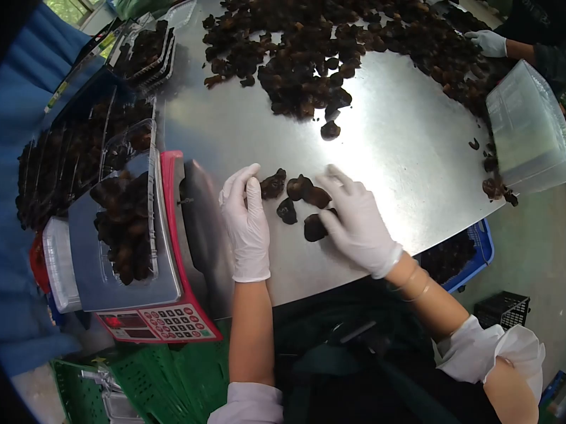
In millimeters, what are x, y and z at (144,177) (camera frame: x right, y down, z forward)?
(-180, -45, 238)

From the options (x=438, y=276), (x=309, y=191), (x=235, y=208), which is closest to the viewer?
(x=235, y=208)

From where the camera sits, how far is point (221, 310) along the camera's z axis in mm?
348

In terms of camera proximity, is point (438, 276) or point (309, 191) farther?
point (438, 276)

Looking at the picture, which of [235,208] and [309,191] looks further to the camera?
[309,191]

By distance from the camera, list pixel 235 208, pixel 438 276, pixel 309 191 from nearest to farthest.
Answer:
1. pixel 235 208
2. pixel 309 191
3. pixel 438 276

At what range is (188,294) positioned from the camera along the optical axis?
0.865 feet

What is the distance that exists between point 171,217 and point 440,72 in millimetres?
608

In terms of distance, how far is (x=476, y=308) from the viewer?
859 mm

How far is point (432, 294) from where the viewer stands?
0.763ft

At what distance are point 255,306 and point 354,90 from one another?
0.404 m

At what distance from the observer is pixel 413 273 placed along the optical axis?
0.241 m

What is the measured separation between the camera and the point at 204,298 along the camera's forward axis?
0.314m

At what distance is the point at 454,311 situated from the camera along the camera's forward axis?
0.219m

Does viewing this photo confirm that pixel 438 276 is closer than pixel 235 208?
No

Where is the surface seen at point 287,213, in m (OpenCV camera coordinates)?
(0.007, 0.002, 0.322)

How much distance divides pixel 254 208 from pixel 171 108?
72.8 cm

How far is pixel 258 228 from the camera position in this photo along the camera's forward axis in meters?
0.279

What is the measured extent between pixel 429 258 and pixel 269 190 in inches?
35.01

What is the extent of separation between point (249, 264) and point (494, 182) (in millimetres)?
485

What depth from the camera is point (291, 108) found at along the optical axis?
341 millimetres

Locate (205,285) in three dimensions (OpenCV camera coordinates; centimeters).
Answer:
(-12.6, 11.6, 31.8)

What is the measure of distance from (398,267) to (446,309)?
11.2cm
